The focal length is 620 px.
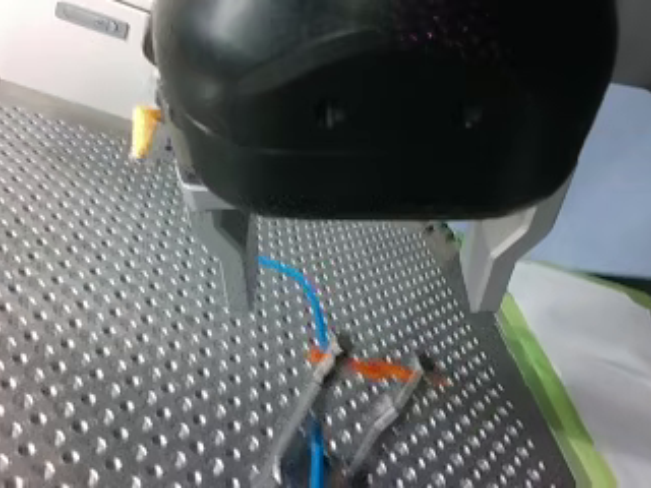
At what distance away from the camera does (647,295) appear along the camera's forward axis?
0.881m

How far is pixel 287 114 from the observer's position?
85 millimetres

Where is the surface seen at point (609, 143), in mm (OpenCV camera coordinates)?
(487, -173, 1078)

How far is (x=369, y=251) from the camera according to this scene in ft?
2.064

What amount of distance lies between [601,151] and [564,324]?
19.83 inches

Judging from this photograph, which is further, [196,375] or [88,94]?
[88,94]

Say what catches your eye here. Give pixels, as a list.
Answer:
- blue cable [316, 316]

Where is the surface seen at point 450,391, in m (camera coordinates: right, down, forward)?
(0.094, 0.111, 0.465)

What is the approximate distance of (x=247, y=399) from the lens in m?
0.373

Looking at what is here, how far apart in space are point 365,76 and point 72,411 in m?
0.295

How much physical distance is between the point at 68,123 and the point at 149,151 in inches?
13.51

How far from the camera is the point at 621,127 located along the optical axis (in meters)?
1.118

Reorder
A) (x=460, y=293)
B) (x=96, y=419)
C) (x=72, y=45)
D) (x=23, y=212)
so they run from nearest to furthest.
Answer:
(x=96, y=419)
(x=23, y=212)
(x=460, y=293)
(x=72, y=45)

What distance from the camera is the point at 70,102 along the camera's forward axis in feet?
2.186

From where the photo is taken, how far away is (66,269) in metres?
0.416

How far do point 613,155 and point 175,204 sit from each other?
800mm

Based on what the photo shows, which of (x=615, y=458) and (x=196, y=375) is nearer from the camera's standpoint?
(x=196, y=375)

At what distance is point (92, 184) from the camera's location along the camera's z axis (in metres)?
0.532
